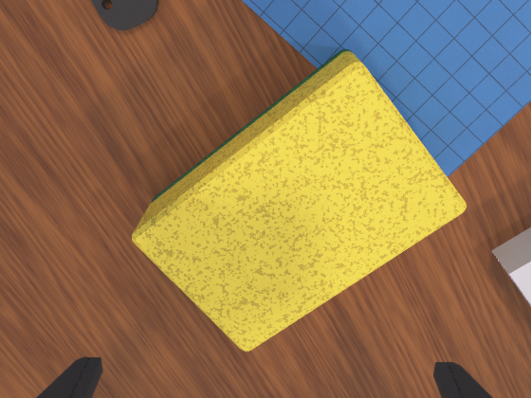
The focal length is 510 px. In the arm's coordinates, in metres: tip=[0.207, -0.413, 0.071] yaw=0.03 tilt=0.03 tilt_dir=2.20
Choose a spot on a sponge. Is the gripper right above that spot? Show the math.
Sponge: pixel (298, 205)
Where the gripper would land: (273, 207)
Offset right in the picture ≈ 0.009 m
Offset up in the picture ≈ 0.001 m
Picture right, in the arm's axes = (cos(yaw), sin(yaw)) = (cos(0.03), sin(0.03)) = (1.000, 0.030)
Picture up, in the arm's axes = (-sin(yaw), cos(yaw)) = (-0.030, 1.000)
Move = offset right · picture right + offset up · picture up = 0.009 · (1.000, 0.030) + 0.001 · (-0.030, 1.000) = (0.009, 0.001) m
Goal = tip + move = (0.207, -0.413) + (0.009, 0.001) = (0.216, -0.412) m
Distance to move = √(0.009² + 0.001²) = 0.009 m
Lined up (within 0.02 m)? 0.009 < 0.02, so yes
